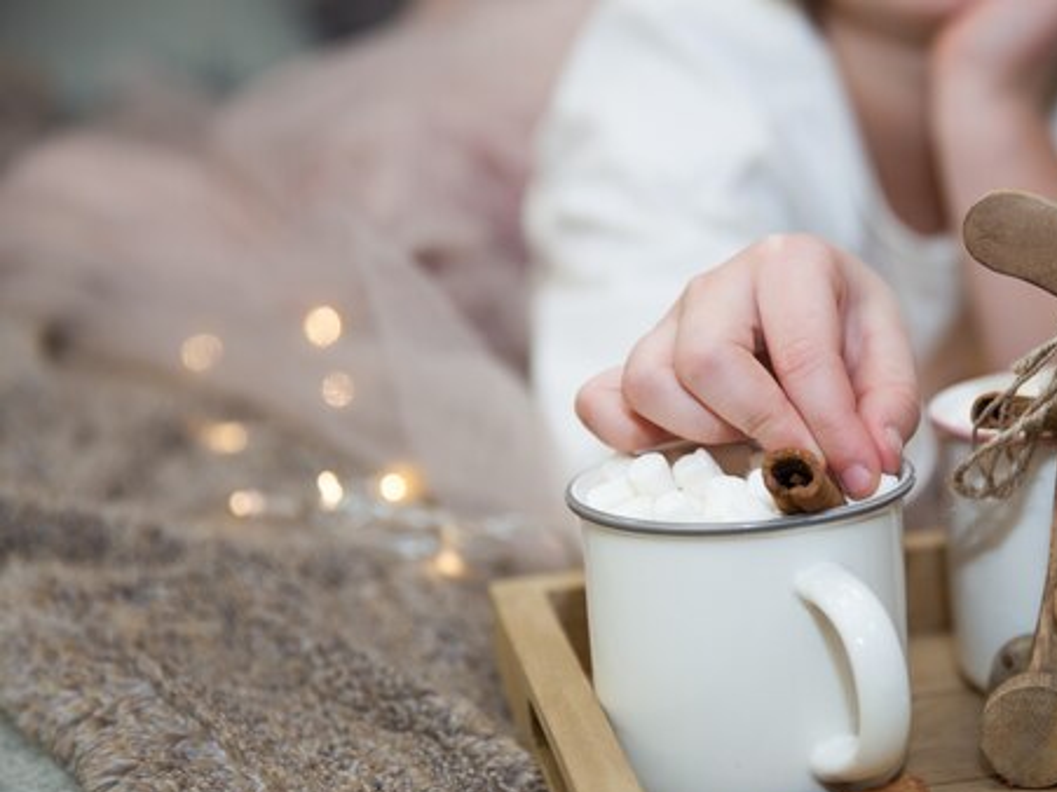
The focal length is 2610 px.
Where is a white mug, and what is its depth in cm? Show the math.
Pixel: (751, 650)
Opposite edges: (587, 612), (905, 683)
Span in the image = √((905 - 587)² + (683 - 612)²) = 326 px
Actual span ≈ 8.0 cm
Distance from the camera = focal length × actual span / span in the image = 2610 × 8.0 / 326 = 64.0 cm
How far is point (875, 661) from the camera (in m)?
0.622
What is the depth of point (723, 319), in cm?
67.8
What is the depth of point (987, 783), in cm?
67.6
